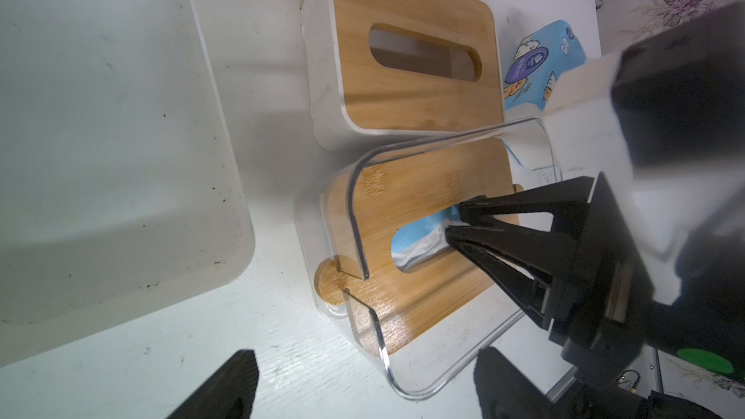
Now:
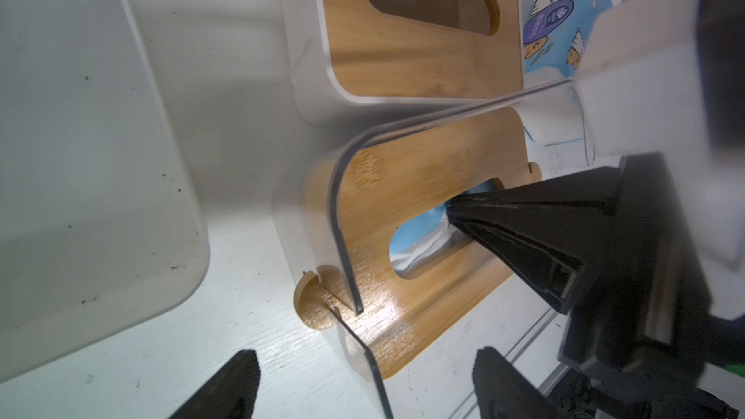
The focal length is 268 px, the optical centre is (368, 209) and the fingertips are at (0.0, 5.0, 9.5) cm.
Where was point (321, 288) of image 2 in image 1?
[336, 271]
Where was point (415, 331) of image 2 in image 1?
[413, 317]
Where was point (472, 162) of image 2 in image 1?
[462, 180]
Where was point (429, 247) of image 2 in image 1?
[424, 250]
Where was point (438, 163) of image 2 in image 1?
[433, 179]
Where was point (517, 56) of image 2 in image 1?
[497, 97]
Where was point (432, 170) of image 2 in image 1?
[427, 184]
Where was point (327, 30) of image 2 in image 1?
[343, 80]
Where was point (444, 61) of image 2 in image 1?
[434, 102]
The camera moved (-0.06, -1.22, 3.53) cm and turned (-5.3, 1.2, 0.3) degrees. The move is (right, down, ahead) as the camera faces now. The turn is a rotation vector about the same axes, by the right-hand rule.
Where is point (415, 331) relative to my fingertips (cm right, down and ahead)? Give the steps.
Match in image 1: (413, 317)
Lens distortion: small
With the camera's turn undone = (413, 317) rotated by (5.3, -1.2, -0.3) degrees = (406, 289)
Disparity in y = 289 - 331 = -42 px
Pixels from centre = 289 - 209 = 80 px
Depth = (focal length × move down - pixels from centre × move ahead) / disparity = (268 × (-1.22) - 80 × 3.53) / (-42) = (-326.96 - 282.4) / (-42) = -609.36 / (-42) = 14.5 cm
Right of the camera ≈ 2.6 cm
Down from the camera ≈ 6.2 cm
From the fingertips = (right, down, depth) - fingertips = (2.6, 6.2, 14.5) - (0.0, 5.0, 9.5) = (2.6, 1.2, 5.0) cm
If I closed now, would that point be between the fingertips? no
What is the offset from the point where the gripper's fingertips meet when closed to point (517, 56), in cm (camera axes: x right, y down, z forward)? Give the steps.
Match in image 1: (497, 97)
Lens distortion: small
With the camera's turn undone = (497, 97) rotated by (5.3, -1.2, -0.3) degrees = (495, 67)
Disparity in x = 495 - 517 = -22 px
Pixels from centre = 495 - 368 = 127 px
Depth = (focal length × move right - pixels from centre × move ahead) / disparity = (268 × (-0.06) - 127 × 3.53) / (-22) = (-16.08 - 448.31) / (-22) = -464.39 / (-22) = 21.1 cm
Right of the camera ≈ 11.8 cm
Down from the camera ≈ -11.3 cm
From the fingertips = (right, down, depth) - fingertips = (11.8, -11.3, 21.1) - (0.0, 5.0, 9.5) = (11.8, -16.3, 11.6) cm
If I closed now, would that point be between the fingertips? no
